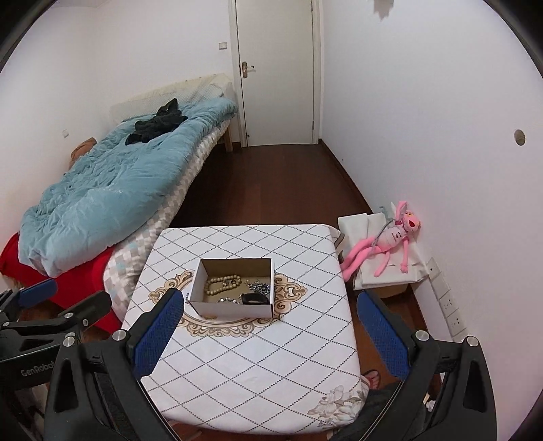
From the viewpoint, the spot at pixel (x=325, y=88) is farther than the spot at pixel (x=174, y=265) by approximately 118 centimeters.
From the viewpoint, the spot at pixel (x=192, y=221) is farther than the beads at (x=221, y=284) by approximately 88 centimeters.
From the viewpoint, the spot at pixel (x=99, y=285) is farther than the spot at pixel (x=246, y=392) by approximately 15 centimeters.
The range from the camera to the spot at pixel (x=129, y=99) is 172 centimeters.
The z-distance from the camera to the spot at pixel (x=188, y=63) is 159 centimeters.
